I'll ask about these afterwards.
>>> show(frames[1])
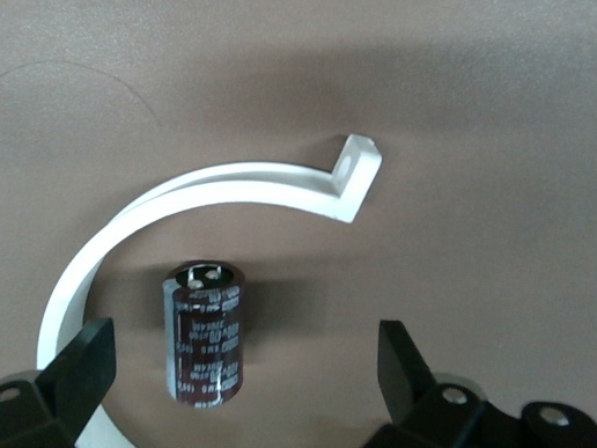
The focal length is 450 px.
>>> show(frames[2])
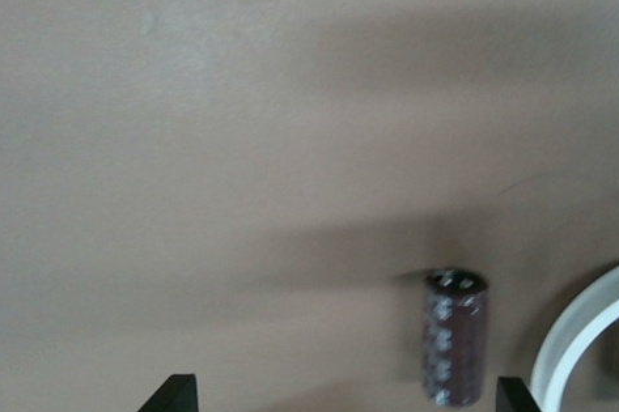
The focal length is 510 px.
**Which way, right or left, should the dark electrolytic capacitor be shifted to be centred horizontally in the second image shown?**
Left.

